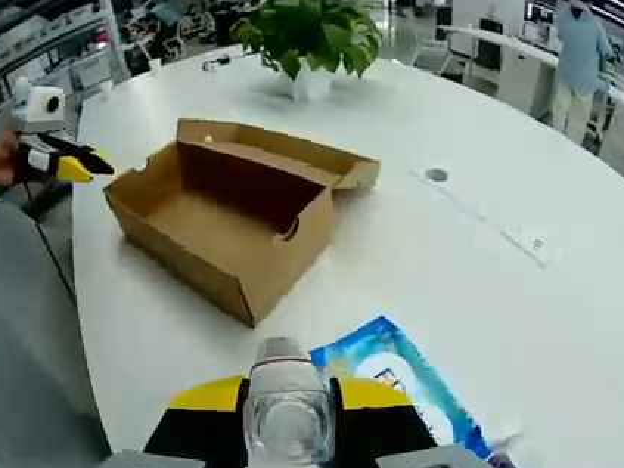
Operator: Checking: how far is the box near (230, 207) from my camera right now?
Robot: Approximately 46.2 centimetres.
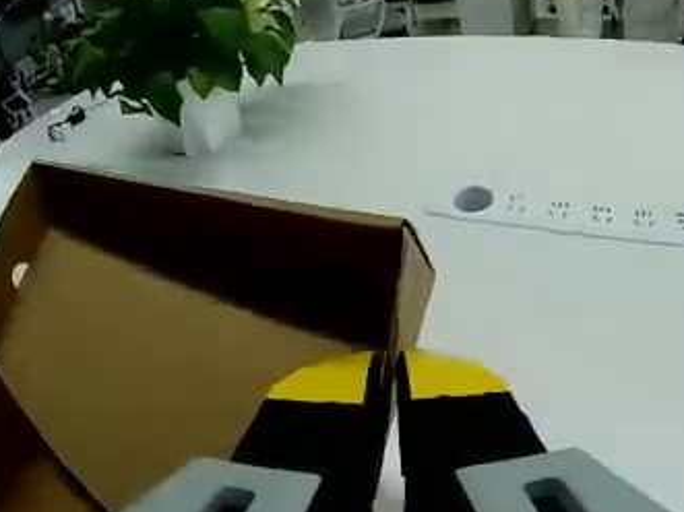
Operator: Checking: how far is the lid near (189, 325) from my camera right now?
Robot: Approximately 20.0 centimetres.
